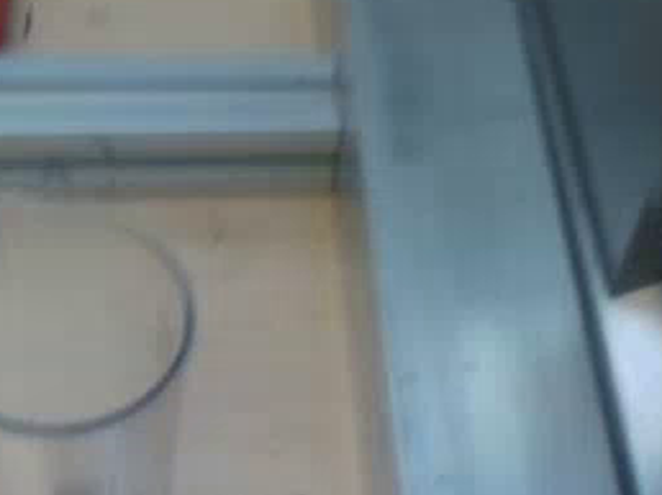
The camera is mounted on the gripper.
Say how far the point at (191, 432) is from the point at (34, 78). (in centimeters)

11.0 centimeters

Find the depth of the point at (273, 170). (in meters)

0.452 meters

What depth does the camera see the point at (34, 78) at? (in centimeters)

43.6 centimeters

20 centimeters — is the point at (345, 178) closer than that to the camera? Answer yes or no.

No

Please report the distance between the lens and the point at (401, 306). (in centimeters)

37.8 centimeters

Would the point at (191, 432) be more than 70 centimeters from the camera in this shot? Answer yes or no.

No

